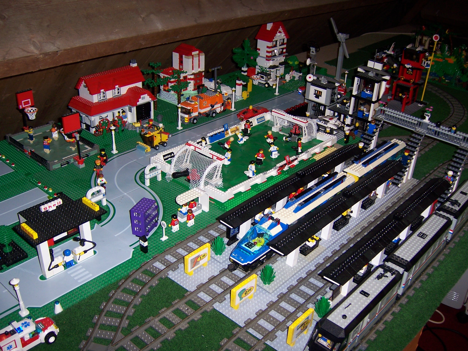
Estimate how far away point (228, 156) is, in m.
1.377
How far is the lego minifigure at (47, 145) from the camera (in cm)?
137.5
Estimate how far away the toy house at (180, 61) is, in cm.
183.3
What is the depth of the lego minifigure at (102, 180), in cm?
124.2
